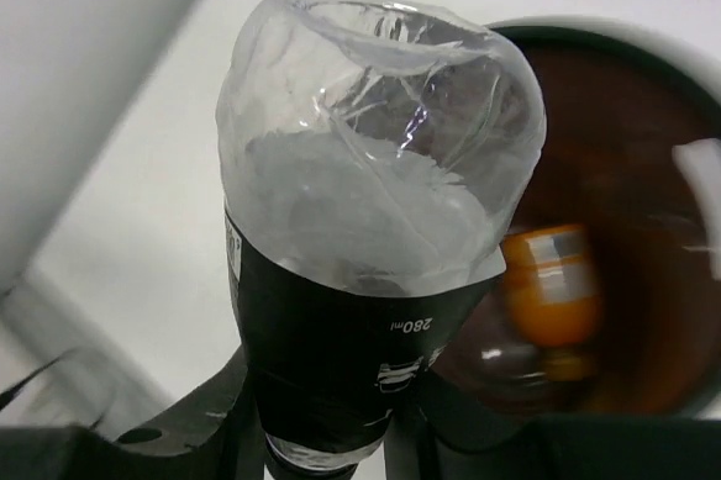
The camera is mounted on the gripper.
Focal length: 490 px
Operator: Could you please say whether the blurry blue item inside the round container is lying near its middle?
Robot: The blurry item inside the round container is actually orange, not blue.
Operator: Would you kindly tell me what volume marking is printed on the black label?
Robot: The black label is marked 280ml.
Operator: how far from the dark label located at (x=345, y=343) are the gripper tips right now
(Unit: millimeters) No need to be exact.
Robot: 62 mm
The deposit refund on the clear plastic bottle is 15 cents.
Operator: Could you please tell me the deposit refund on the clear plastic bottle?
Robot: 15 cents
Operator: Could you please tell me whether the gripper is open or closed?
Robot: Closed around a bottle
